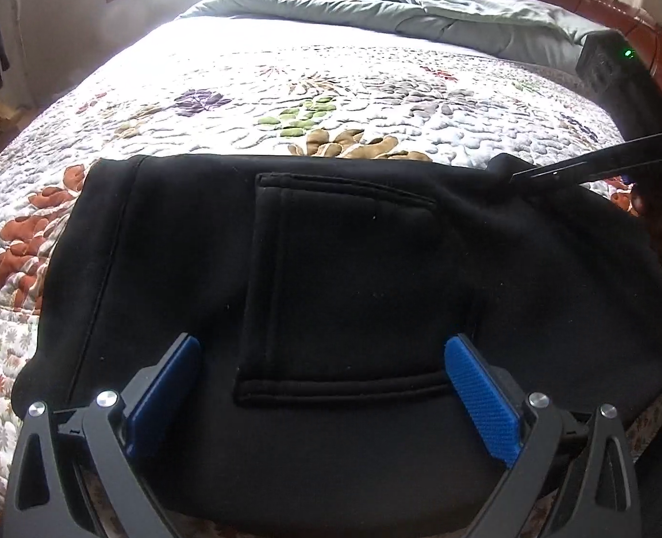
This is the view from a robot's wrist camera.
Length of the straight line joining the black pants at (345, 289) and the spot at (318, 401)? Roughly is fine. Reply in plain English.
My estimate is 4 cm.
